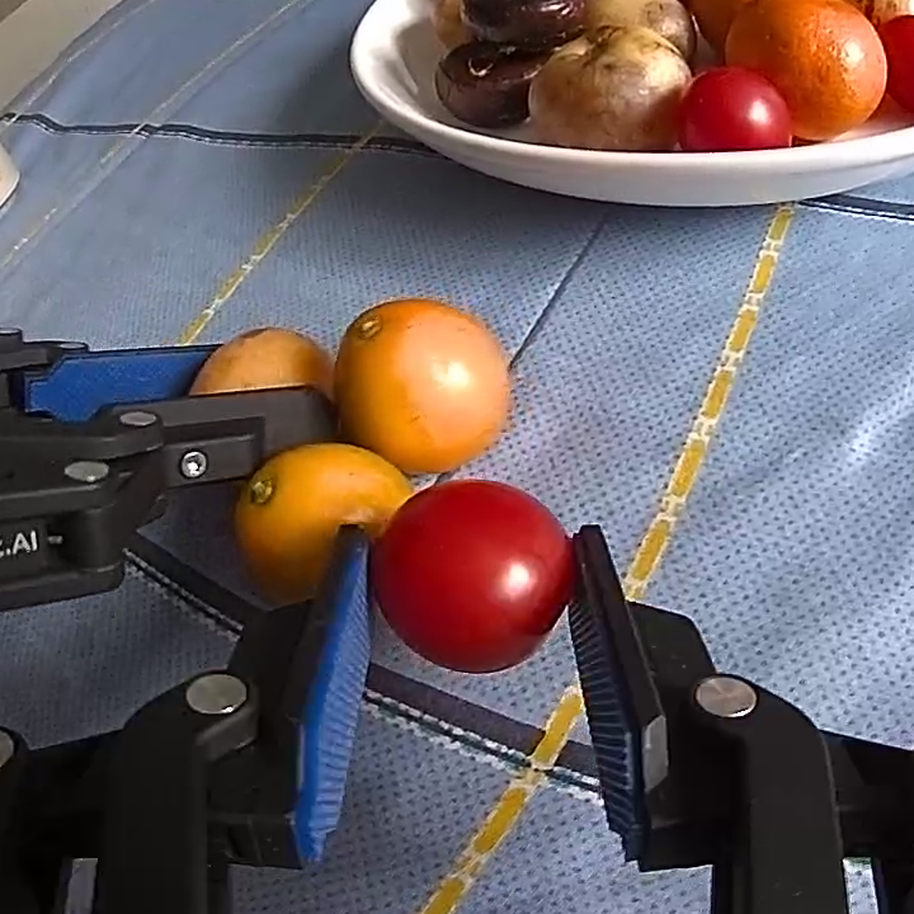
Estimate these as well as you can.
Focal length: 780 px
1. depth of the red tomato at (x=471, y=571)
4.2 in
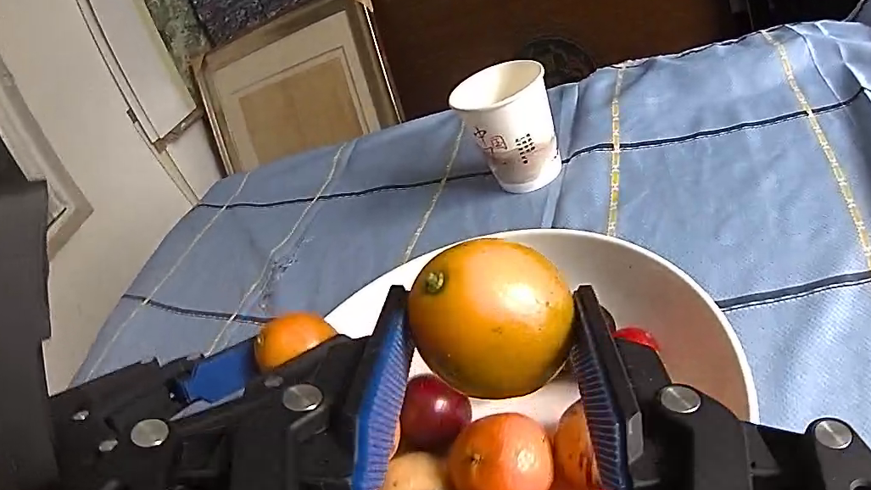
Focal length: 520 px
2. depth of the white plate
9.3 in
